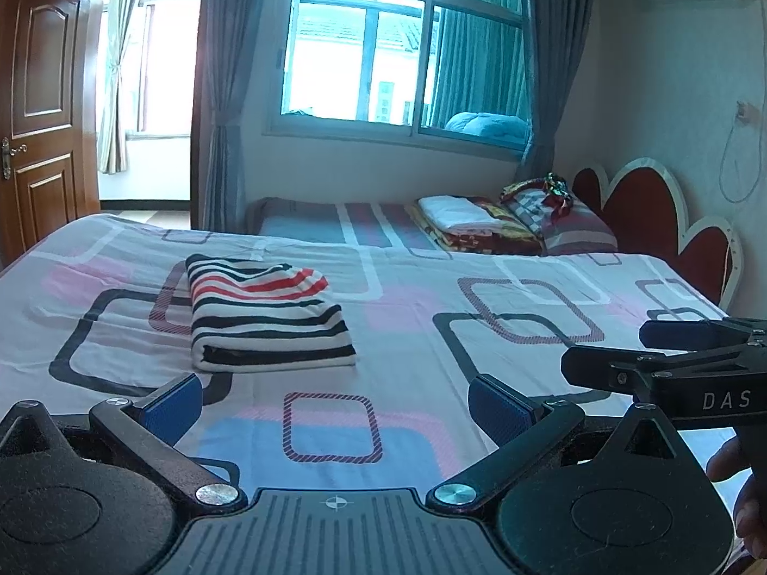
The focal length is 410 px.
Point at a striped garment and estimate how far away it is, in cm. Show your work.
Pixel: (259, 317)
Opposite edges: (192, 315), (339, 305)
Size in the image = √((339 − 192)² + (315 − 305)²) = 147 px
Physical size ≈ 21.4 cm
Depth = focal length × physical size / size in the image = 410 × 21.4 / 147 = 59.7 cm
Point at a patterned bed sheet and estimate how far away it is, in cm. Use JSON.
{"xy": [87, 319], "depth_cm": 54.9}
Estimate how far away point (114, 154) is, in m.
3.248
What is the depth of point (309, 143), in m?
2.228
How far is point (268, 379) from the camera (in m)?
0.518
